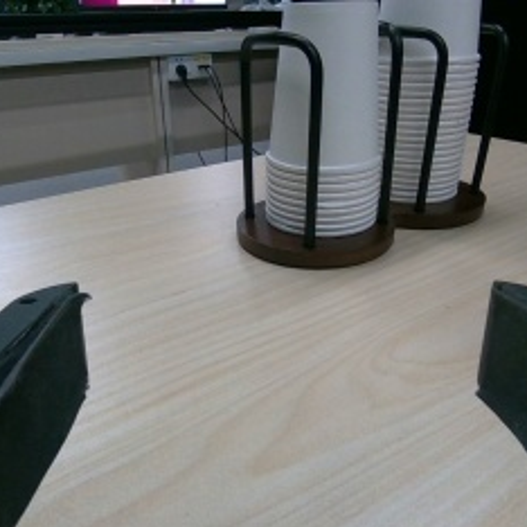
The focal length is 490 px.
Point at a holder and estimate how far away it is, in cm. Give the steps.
Location: (282, 248)
Endpoints: (315, 46), (315, 266)
Apparent size = 266 - 46 = 220 px
Actual size ≈ 12.1 cm
Depth = focal length × actual size / apparent size = 490 × 12.1 / 220 = 26.9 cm
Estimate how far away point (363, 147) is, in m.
0.29
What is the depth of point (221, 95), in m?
1.76
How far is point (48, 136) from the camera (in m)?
1.53
